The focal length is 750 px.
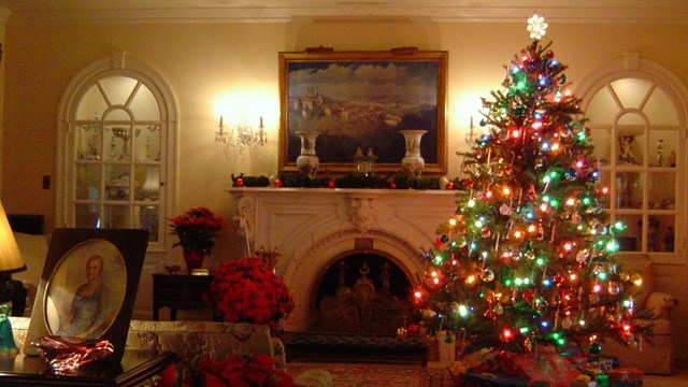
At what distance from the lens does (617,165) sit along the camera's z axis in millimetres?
6555

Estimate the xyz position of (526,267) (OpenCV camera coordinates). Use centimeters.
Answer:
(114, 46, 468)

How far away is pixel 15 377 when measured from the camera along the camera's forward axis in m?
2.01

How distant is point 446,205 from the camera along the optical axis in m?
6.34

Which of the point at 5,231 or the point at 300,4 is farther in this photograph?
the point at 300,4

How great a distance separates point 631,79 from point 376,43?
2244 mm

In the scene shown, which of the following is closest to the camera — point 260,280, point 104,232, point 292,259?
point 104,232

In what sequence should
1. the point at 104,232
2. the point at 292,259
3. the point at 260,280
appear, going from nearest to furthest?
the point at 104,232
the point at 260,280
the point at 292,259

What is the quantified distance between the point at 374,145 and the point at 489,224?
200 cm

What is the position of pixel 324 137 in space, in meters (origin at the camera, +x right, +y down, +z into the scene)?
(-0.18, -0.50, 6.64)

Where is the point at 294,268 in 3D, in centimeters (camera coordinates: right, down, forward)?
(-43, 64, 643)

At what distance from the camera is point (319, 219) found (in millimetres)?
6434

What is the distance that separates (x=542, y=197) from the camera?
4.75m

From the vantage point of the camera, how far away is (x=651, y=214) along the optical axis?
21.3ft

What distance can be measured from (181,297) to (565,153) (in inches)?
130

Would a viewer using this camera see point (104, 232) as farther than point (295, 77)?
No

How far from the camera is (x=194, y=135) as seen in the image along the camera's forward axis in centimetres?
672

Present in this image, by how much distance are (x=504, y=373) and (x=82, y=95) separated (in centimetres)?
455

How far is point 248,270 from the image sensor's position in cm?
465

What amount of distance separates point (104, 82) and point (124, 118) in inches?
15.1

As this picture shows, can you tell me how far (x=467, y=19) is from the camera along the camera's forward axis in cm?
656

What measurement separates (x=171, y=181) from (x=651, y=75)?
429 centimetres

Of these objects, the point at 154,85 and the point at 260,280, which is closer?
the point at 260,280
